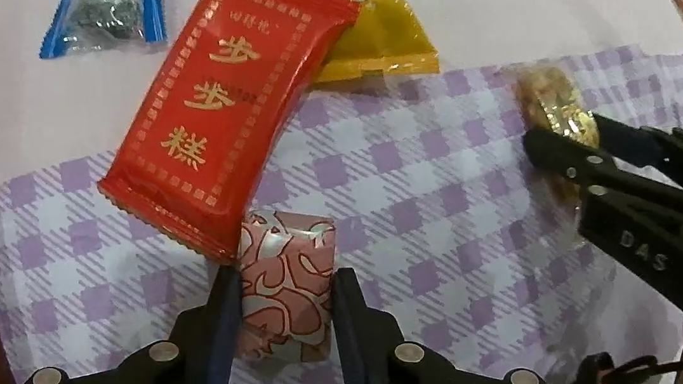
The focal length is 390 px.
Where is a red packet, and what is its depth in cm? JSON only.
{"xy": [256, 39], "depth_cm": 13.8}
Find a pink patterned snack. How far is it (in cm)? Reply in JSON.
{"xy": [287, 251], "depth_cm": 11.3}
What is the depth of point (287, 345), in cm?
10.9
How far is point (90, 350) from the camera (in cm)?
12.5
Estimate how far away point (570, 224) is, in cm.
16.2
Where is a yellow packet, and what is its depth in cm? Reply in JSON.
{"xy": [386, 39], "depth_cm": 14.8}
